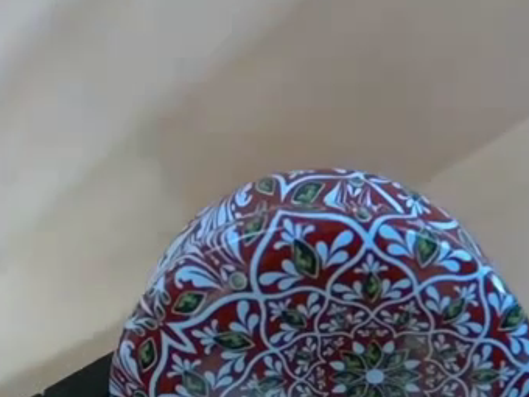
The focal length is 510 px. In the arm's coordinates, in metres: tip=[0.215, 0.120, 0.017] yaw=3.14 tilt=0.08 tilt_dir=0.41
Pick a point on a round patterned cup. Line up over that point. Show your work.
Round patterned cup: at (330, 379)
Going straight down, the gripper lands at: (308, 355)
Offset right in the picture: about 0.002 m
Offset up in the picture: about 0.018 m (measured in the arm's xy plane; from this camera angle, the point appears below the landing spot)
Picture right, in the arm's axes = (cos(yaw), sin(yaw)) = (cos(3.14), sin(3.14)) = (-1.000, 0.002)
Picture up, in the arm's axes = (-sin(yaw), cos(yaw)) = (-0.002, -1.000)
Move = offset right * picture right + offset up * picture up = 0.002 * (-1.000, 0.002) + 0.018 * (-0.002, -1.000) = (-0.002, -0.018) m
Target = tip + move = (0.215, 0.120) + (-0.002, -0.018) = (0.213, 0.102) m
Length of the move = sqrt((-0.002)^2 + (-0.018)^2) = 0.018 m
Already lined up (within 0.02 m)? 0.018 < 0.02, so yes
